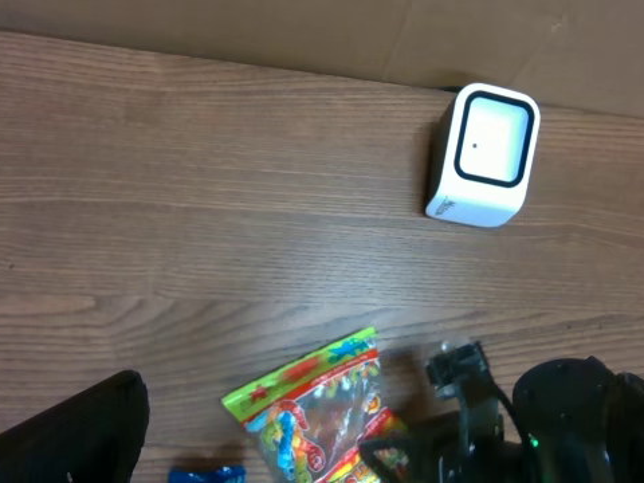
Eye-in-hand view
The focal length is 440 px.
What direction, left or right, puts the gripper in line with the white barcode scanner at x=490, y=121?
right
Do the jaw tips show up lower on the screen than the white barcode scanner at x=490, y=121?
yes
